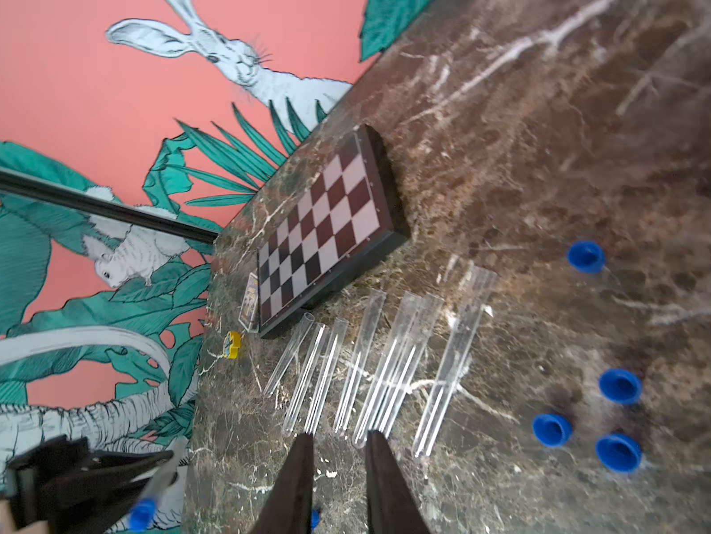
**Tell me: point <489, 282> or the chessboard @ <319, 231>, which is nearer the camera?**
point <489, 282>

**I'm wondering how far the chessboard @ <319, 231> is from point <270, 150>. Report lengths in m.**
roughly 0.307 m

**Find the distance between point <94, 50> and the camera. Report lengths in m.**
roughly 0.406 m

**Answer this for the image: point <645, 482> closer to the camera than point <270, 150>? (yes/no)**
yes

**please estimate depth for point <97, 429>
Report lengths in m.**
roughly 0.604 m

